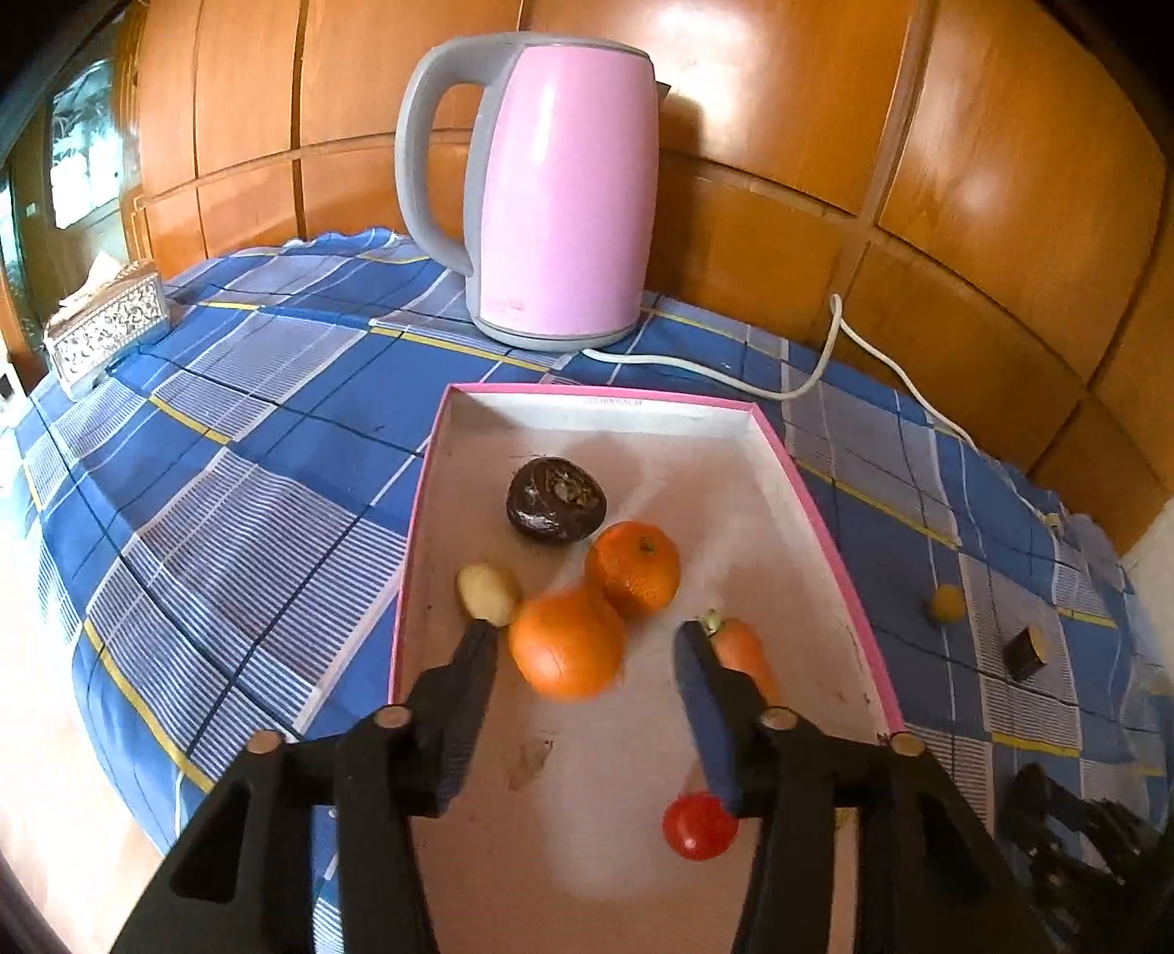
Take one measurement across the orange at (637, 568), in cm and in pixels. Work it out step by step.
Real size ≈ 3.8 cm
Opposite edges: (603, 531), (669, 602)
Size in pixels = sqrt((669 - 603)^2 + (602 - 531)^2) = 97 px
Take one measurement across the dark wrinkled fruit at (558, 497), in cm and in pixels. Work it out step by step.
Real size ≈ 3.9 cm
Opposite edges: (537, 540), (575, 464)
Size in pixels = sqrt((575 - 537)^2 + (540 - 464)^2) = 85 px
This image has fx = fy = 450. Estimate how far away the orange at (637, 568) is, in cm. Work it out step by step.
Distance = focal length * real size / size in pixels = 450 * 3.8 / 97 = 17.6 cm
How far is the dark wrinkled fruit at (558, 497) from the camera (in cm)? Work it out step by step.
Distance = focal length * real size / size in pixels = 450 * 3.9 / 85 = 20.6 cm
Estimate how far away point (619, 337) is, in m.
0.333
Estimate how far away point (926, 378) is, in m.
0.381
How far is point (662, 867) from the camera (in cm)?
11.9
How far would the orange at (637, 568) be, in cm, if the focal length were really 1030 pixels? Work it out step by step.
Distance = focal length * real size / size in pixels = 1030 * 3.8 / 97 = 40.4 cm
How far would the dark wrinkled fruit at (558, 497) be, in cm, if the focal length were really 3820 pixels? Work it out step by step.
Distance = focal length * real size / size in pixels = 3820 * 3.9 / 85 = 175.3 cm
